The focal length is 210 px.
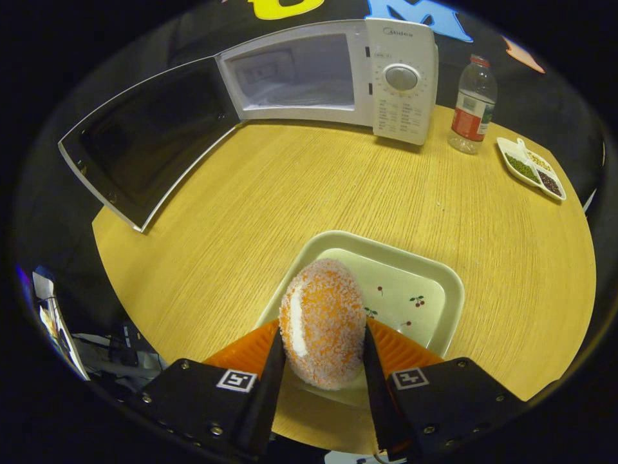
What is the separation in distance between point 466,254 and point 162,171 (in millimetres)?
426

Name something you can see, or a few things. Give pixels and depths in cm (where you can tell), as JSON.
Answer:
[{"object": "breaded food", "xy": [324, 322], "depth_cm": 10.6}, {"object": "round wooden table", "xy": [269, 213], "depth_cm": 23.1}, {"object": "pale tray", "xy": [423, 283], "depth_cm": 15.9}, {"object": "microwave oven", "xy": [359, 77]}]

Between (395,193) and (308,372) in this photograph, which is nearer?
(308,372)

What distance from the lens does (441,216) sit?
192mm

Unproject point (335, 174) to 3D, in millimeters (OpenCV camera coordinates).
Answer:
(33, -82, 251)

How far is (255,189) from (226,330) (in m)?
0.193

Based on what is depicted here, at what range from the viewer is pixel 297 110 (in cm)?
31.4

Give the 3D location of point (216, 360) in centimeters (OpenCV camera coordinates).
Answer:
(-4.8, 7.3, 7.8)

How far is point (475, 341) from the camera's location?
112 millimetres

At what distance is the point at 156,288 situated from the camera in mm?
197

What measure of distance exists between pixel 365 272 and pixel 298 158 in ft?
0.672

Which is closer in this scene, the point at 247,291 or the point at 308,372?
the point at 308,372

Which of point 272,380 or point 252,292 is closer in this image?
point 272,380

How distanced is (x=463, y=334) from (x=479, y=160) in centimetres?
29.7

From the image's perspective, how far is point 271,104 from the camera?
0.342 meters

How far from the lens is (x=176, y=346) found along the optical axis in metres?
0.154

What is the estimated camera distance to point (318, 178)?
251 millimetres

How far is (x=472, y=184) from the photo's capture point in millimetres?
208
